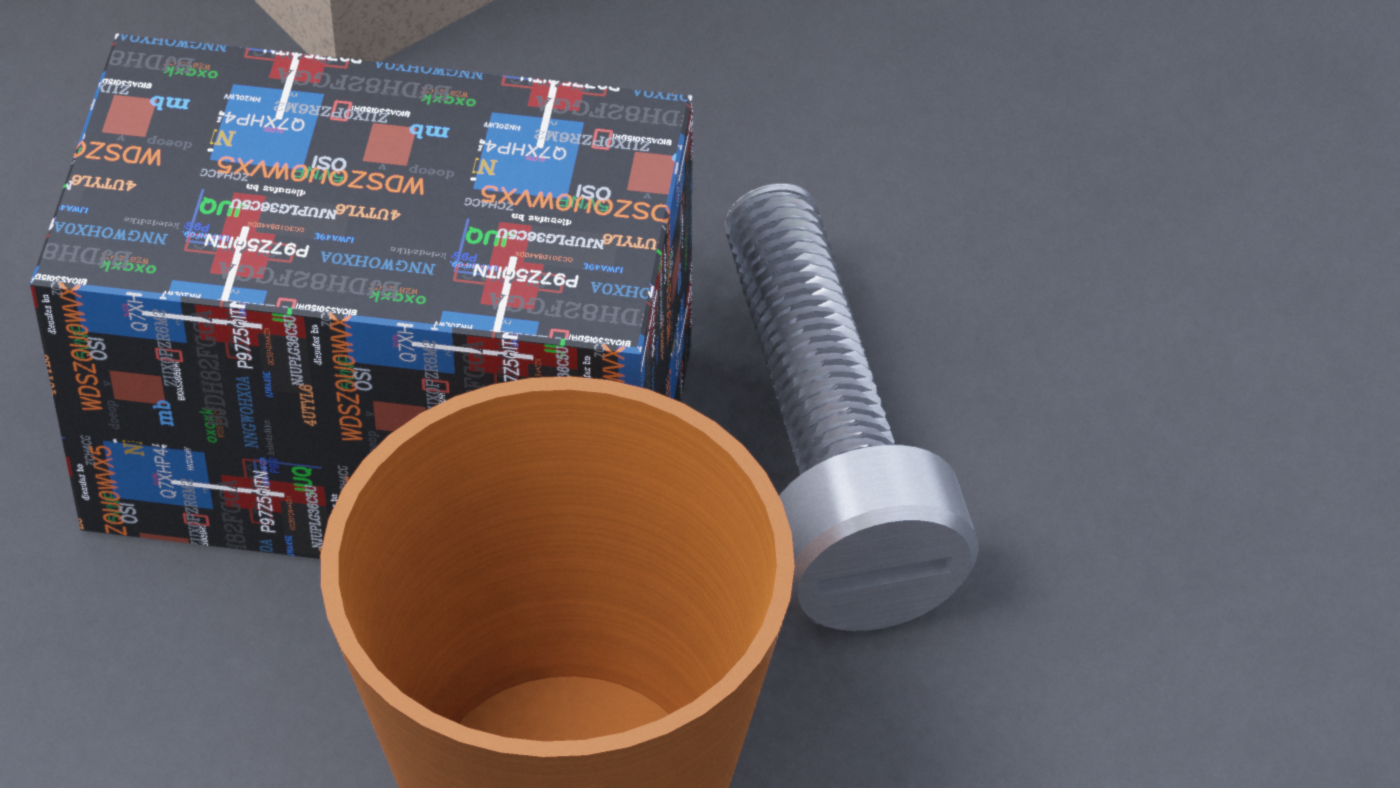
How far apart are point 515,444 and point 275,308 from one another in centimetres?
5.0

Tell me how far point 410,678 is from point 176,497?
7.2 cm

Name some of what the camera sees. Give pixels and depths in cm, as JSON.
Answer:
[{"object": "bolt", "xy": [853, 481], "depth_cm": 68.9}, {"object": "box", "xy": [338, 271], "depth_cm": 67.0}]

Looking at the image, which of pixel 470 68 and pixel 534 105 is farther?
pixel 470 68

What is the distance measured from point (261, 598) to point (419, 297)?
84 mm

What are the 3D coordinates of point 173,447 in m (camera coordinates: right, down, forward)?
(-0.100, 0.010, 0.701)

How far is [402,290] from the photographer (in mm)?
668

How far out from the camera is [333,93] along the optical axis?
69.9 cm

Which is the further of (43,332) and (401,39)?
(401,39)

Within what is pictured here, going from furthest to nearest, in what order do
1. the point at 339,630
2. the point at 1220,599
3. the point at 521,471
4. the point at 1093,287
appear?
the point at 1093,287, the point at 1220,599, the point at 521,471, the point at 339,630

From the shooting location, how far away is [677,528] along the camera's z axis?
2.184 ft

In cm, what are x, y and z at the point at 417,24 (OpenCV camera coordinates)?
(-6.2, -8.1, 81.0)

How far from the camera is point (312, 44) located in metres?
0.806

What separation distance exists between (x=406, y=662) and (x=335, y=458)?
0.049 metres

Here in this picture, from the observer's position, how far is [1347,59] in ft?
2.664

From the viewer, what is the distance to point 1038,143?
79.5 cm

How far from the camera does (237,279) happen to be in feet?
2.195

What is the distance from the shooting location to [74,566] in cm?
72.2
